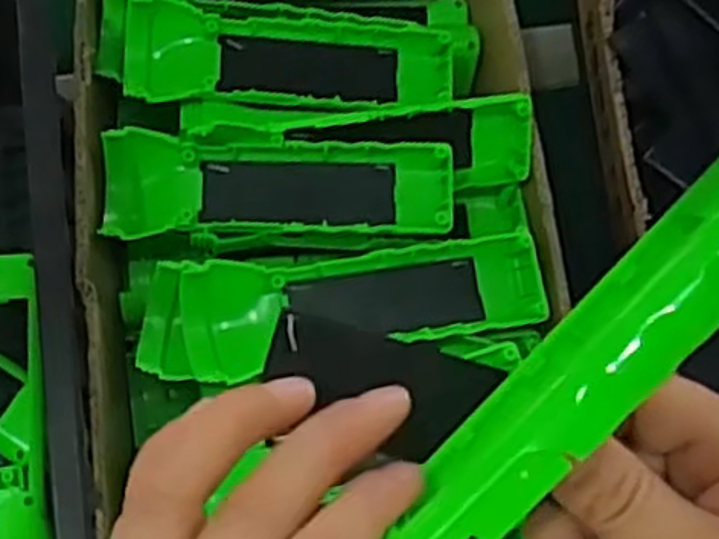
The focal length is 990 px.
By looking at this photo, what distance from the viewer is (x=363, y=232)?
0.469 m

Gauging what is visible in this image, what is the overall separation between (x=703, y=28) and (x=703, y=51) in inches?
0.53

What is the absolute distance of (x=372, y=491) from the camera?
0.231m

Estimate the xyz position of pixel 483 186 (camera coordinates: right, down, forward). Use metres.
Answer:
(0.062, -0.042, 0.515)

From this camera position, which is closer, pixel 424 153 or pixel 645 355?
pixel 645 355

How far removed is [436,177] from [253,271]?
0.105 metres

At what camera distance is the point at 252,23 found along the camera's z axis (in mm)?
507

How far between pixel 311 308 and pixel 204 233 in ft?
0.208

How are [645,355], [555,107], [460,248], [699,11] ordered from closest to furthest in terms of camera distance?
1. [645,355]
2. [460,248]
3. [699,11]
4. [555,107]

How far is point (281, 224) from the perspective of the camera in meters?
0.467

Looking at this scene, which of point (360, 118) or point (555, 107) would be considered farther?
point (555, 107)

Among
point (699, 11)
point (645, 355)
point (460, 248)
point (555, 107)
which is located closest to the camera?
point (645, 355)

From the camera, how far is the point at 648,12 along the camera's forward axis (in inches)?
21.66

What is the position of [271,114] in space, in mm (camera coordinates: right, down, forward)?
(-44, -76, 491)

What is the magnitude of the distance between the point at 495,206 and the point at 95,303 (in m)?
0.209

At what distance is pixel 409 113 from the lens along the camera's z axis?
0.483 metres

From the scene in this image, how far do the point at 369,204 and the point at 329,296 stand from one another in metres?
0.055

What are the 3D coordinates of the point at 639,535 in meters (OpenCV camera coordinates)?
(0.069, 0.066, 0.254)

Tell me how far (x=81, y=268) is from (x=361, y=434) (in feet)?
0.817

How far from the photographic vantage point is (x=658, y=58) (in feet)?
1.781

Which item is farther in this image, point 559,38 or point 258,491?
point 559,38

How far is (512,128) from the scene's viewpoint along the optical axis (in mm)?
502

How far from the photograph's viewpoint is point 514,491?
21.6 cm
